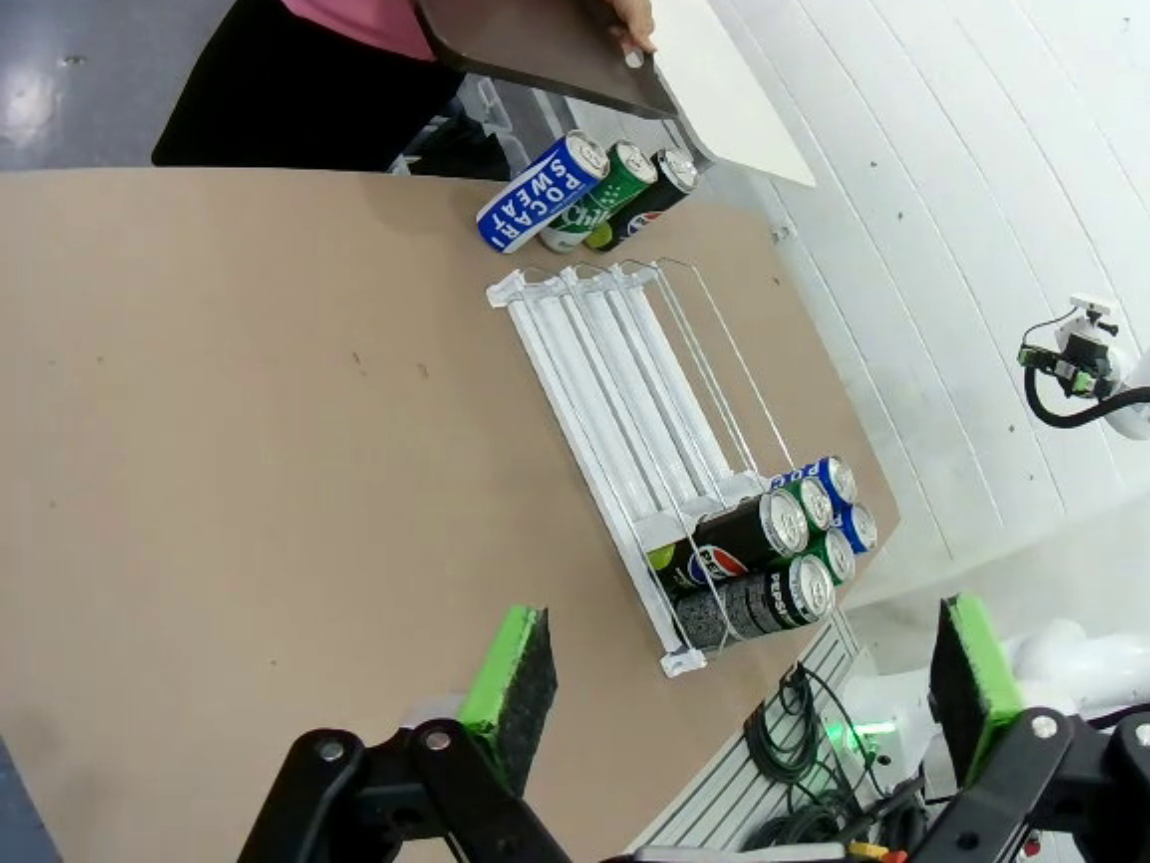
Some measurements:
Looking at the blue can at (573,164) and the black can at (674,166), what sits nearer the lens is the blue can.
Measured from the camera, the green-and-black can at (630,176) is 651 mm away.
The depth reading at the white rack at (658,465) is 700 mm.
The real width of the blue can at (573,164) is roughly 51 mm.
